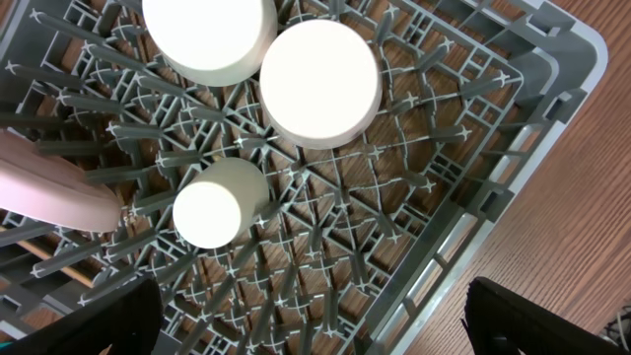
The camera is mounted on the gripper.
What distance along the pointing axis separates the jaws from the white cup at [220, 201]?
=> 0.153 metres
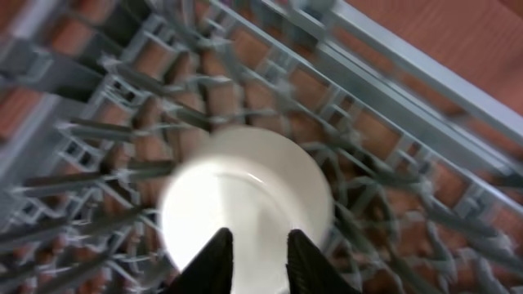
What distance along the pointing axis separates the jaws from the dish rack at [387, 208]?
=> 0.113 metres
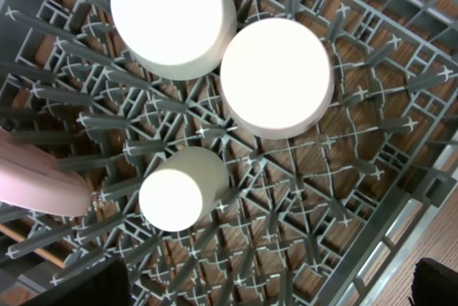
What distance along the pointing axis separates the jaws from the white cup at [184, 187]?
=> 0.153 metres
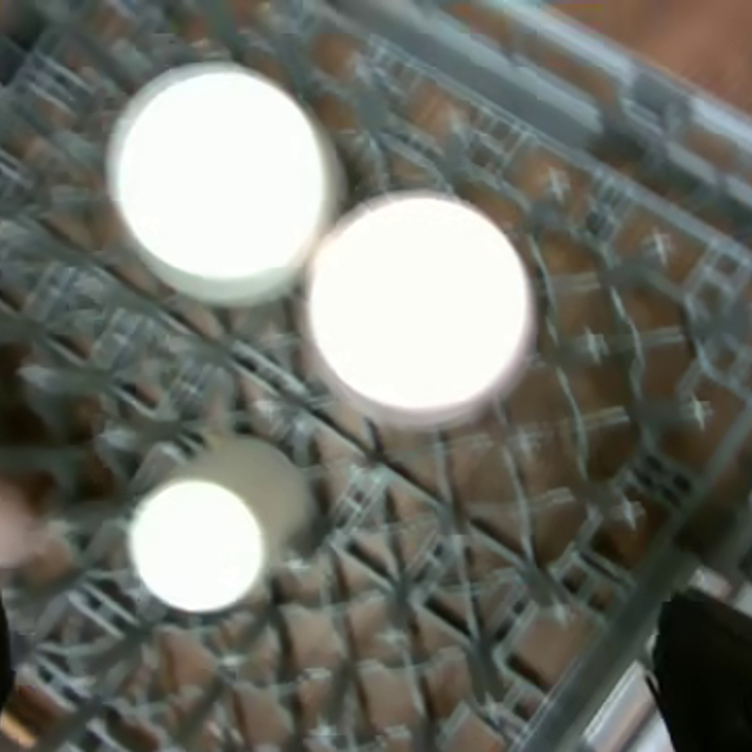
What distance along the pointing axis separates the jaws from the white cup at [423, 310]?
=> 0.214 metres
